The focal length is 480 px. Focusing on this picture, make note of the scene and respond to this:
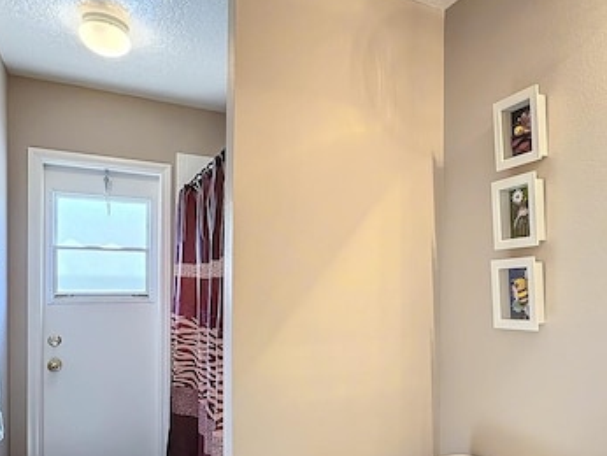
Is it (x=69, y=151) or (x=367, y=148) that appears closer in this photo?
(x=367, y=148)

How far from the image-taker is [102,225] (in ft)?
10.1

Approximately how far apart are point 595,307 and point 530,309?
0.20 m

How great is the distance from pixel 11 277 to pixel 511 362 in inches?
102

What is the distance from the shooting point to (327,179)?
1710mm

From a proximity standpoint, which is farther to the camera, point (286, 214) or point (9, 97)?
point (9, 97)

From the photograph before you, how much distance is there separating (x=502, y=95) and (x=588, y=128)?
0.39 meters

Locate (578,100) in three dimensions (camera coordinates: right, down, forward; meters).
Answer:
(0.80, -0.37, 1.32)

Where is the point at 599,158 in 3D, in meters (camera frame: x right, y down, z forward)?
(0.82, -0.19, 1.24)

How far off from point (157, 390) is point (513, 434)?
2.24 m

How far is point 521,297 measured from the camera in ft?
4.66

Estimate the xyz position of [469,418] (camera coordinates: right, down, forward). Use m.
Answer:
(0.61, 0.70, 1.62)

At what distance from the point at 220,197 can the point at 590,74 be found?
148 cm

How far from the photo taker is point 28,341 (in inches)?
111

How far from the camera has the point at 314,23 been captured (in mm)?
1757

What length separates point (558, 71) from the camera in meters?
1.39

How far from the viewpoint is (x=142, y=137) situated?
3.12 metres

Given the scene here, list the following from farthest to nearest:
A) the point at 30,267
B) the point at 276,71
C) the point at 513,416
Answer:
the point at 30,267 > the point at 276,71 > the point at 513,416

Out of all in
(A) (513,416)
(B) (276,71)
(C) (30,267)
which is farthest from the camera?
(C) (30,267)

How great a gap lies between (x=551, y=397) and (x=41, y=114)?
2907mm

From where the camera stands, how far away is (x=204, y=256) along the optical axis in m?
2.43

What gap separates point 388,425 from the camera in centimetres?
171

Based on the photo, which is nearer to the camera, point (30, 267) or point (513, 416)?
point (513, 416)
